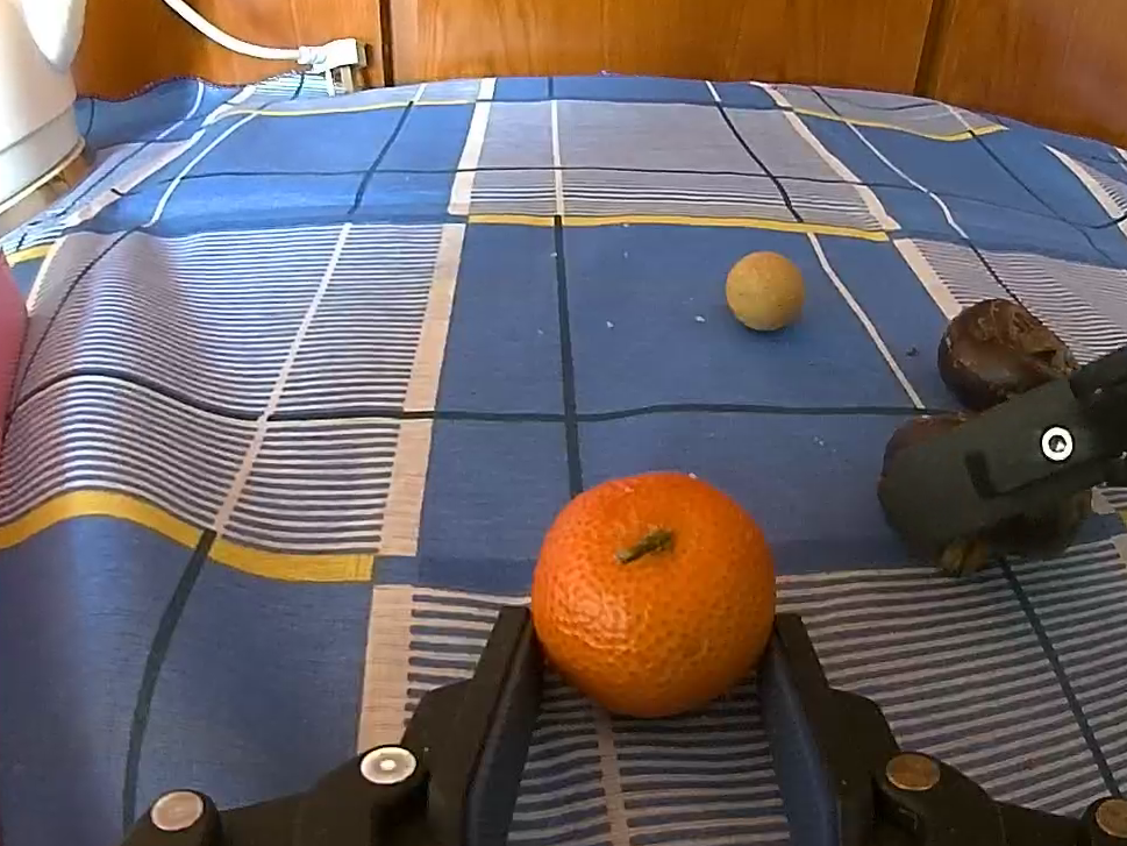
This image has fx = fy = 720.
<question>Which of the orange mandarin located at x=653, y=590 or the small tan round fruit located at x=765, y=291 would a ball rolled straight from the camera at constant speed take longer to hit, if aimed at each in turn?</question>
<answer>The small tan round fruit.</answer>
<question>If a ripple spread out evenly in all directions from the camera, which object would it pass first, the orange mandarin located at x=653, y=590 or the small tan round fruit located at x=765, y=291?</question>
<answer>The orange mandarin.</answer>
<question>Starting a slow downward pan at the top of the picture, which would a viewer see before the other: the small tan round fruit located at x=765, y=291 or the orange mandarin located at x=653, y=590?</question>
<answer>The small tan round fruit.</answer>
<question>With 12 o'clock as straight ahead, which is closer to the direction of the small tan round fruit located at x=765, y=291 for a viewer at the camera looking where it looks: 3 o'clock or 9 o'clock?</question>
<answer>3 o'clock.</answer>
